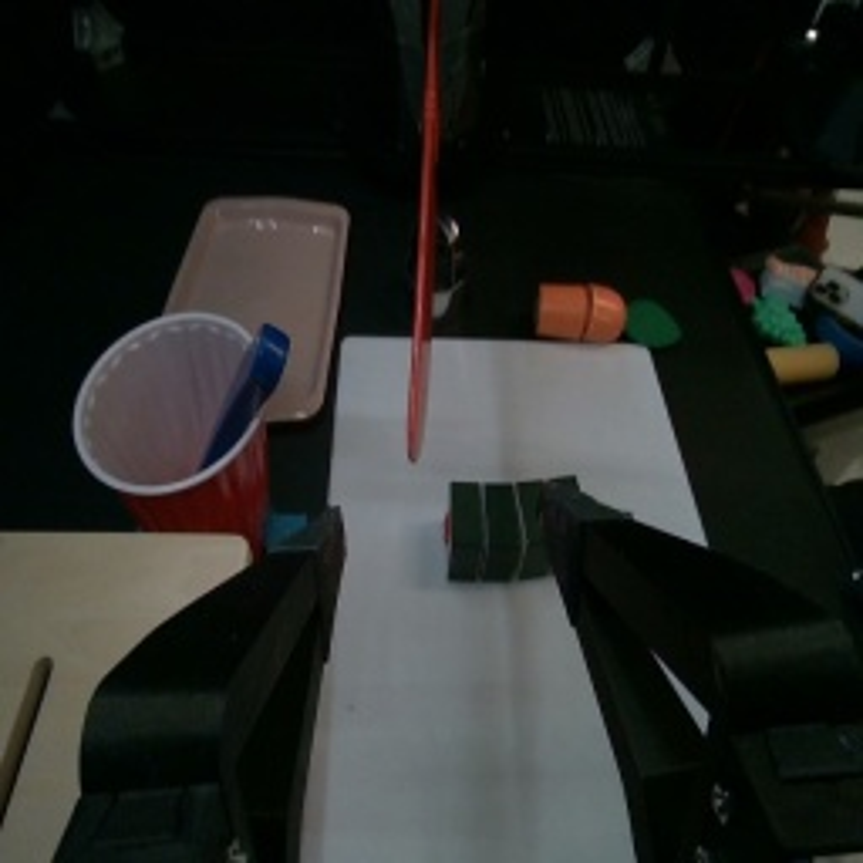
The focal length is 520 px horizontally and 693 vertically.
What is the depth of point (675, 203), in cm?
60.5
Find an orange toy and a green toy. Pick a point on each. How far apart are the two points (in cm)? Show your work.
Orange toy: pixel (581, 311), depth ≈ 46.0 cm
Green toy: pixel (652, 328), depth ≈ 48.1 cm
Difference across the image ≈ 7.2 cm
Depth difference = 48.1 - 46.0 = 2.1 cm
Total distance = √(difference across the image² + depth difference²) = √(7.2² + 2.1²) = 7.5 cm
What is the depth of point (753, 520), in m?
0.392
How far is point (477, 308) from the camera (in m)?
0.501
